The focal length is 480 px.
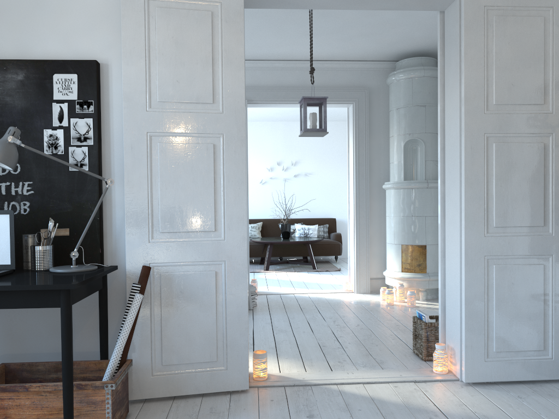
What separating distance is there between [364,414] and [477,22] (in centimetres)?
228

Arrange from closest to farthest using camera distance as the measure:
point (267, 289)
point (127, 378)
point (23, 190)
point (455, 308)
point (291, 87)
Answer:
point (127, 378)
point (23, 190)
point (455, 308)
point (291, 87)
point (267, 289)

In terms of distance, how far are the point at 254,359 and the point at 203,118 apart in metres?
1.47

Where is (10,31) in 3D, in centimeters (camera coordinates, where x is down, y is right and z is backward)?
(-106, -152, -274)

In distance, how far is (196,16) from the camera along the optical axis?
2.68 meters

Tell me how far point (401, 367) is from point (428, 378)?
0.26 metres

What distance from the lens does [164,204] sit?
267 cm

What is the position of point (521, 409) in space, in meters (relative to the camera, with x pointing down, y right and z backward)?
(1.00, 1.26, -2.52)

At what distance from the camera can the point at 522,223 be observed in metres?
2.85

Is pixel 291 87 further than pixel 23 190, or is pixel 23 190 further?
pixel 291 87

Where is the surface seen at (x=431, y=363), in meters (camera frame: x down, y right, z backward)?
(0.98, 1.03, -3.28)

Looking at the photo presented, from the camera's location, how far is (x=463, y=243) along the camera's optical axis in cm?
285

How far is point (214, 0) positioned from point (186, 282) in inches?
62.4

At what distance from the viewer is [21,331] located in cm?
278

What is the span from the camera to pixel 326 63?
5788mm

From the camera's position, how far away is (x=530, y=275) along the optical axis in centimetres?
286

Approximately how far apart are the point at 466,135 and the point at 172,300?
6.33ft

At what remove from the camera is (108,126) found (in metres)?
2.78

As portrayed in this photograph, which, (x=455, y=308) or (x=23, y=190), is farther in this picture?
(x=455, y=308)

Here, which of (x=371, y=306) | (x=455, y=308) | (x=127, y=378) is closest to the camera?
(x=127, y=378)

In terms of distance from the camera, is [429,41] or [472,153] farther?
[429,41]

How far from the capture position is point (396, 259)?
552 cm

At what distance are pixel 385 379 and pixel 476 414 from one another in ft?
1.96
